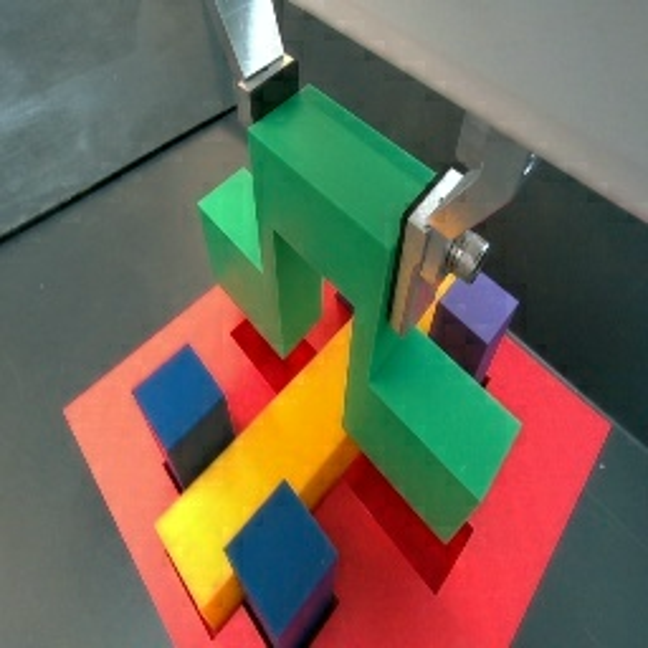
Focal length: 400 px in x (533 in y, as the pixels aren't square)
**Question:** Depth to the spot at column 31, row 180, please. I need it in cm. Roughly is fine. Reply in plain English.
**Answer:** Relative to the camera, the spot at column 31, row 180 sits at a depth of 38 centimeters.

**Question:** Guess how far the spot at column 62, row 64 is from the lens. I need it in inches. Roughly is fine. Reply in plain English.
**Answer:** The z-distance from the camera to the spot at column 62, row 64 is 16 inches.

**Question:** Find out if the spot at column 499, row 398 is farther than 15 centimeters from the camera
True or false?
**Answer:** True.

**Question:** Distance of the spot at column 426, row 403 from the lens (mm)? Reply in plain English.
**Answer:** Looking through the camera, the spot at column 426, row 403 is about 152 millimeters away.

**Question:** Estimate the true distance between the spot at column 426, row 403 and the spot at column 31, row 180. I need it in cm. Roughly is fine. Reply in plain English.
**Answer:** The Euclidean distance from the spot at column 426, row 403 to the spot at column 31, row 180 measures 42 centimeters.

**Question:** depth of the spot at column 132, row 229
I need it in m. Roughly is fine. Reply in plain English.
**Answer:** The z-distance from the camera to the spot at column 132, row 229 is 0.39 meters.

